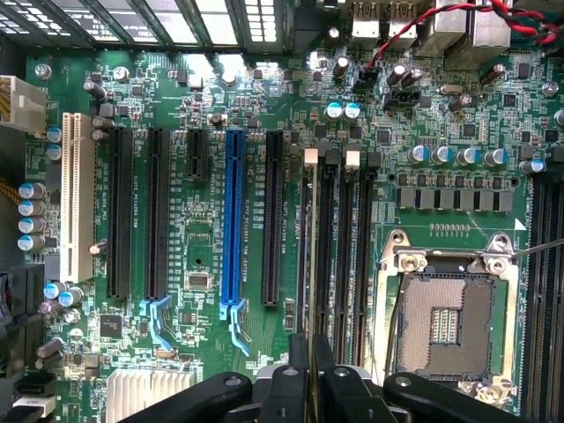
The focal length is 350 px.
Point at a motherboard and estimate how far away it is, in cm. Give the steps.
Location: (222, 204)
Edges: (22, 235), (530, 224)
Size in the image = √((530 - 22)² + (235 - 224)²) = 508 px
Real size ≈ 27.2 cm
Depth = focal length × real size / size in the image = 350 × 27.2 / 508 = 18.7 cm
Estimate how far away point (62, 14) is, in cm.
15.4
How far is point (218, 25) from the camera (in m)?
0.16
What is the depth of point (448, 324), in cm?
18.7
